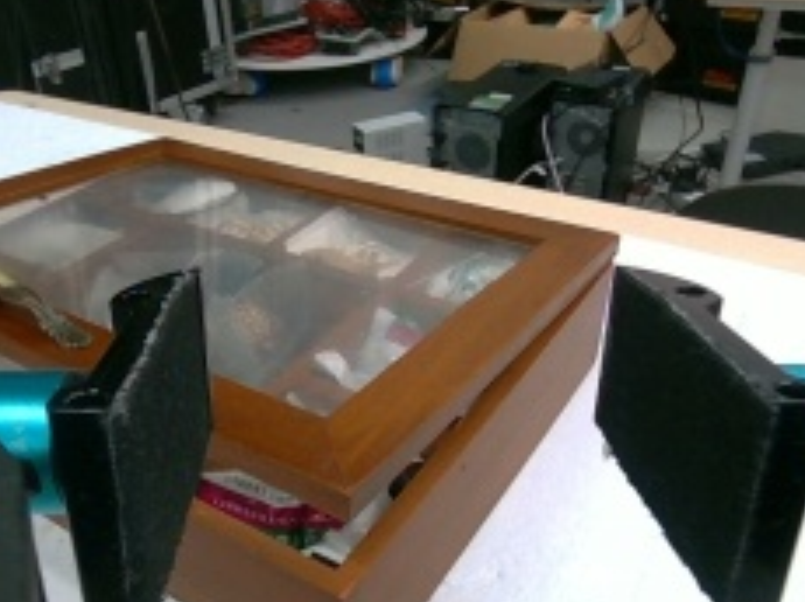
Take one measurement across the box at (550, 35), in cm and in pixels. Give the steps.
True size: about 64.2 cm
Endpoints: (451, 39), (661, 31)
Size in the image = sqrt((661 - 451)^2 + (39 - 31)^2) = 210 px
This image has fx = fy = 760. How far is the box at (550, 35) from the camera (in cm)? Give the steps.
Depth = focal length * true size / size in the image = 760 * 64.2 / 210 = 232.3 cm
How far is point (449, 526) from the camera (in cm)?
23.4
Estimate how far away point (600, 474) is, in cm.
28.2
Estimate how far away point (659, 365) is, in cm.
9.5
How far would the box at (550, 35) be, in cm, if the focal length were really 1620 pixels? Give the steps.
Depth = focal length * true size / size in the image = 1620 * 64.2 / 210 = 495.3 cm
